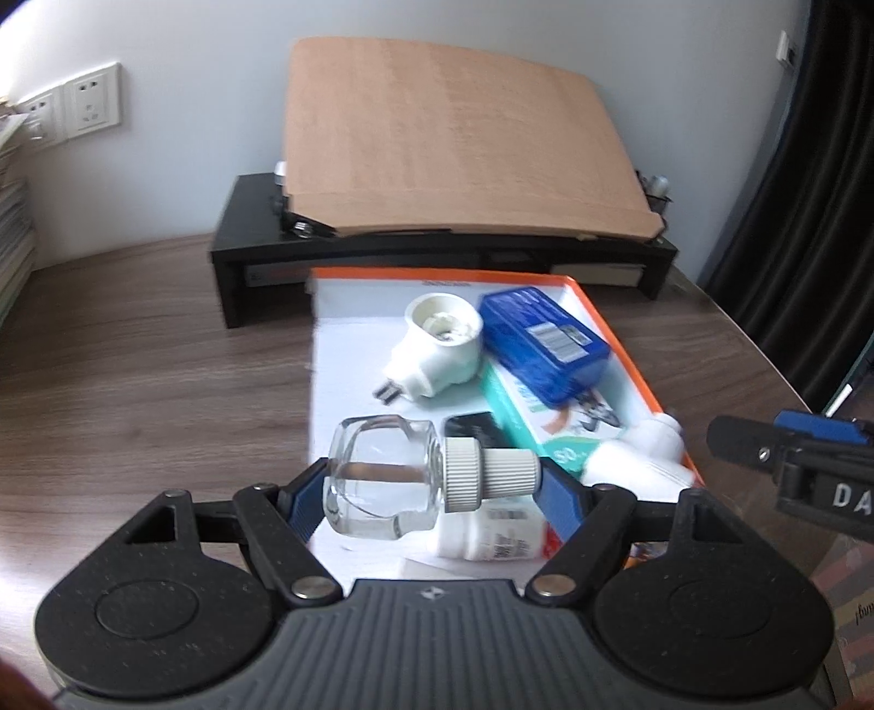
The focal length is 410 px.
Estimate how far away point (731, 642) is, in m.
0.037
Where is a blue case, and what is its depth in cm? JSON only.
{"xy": [547, 339], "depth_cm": 25.6}
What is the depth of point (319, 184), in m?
0.297
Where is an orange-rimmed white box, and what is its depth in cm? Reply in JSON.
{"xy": [353, 350], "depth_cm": 31.8}
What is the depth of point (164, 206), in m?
0.404
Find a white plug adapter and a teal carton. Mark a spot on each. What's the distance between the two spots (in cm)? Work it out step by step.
White plug adapter: at (432, 350), depth: about 26.1 cm
Teal carton: at (552, 426), depth: about 24.7 cm
Gap across the image: about 9.0 cm
Depth gap = 26.1 - 24.7 = 1.4 cm
Total distance = sqrt(gap across the image^2 + depth gap^2) = sqrt(9.0^2 + 1.4^2) = 9.1 cm
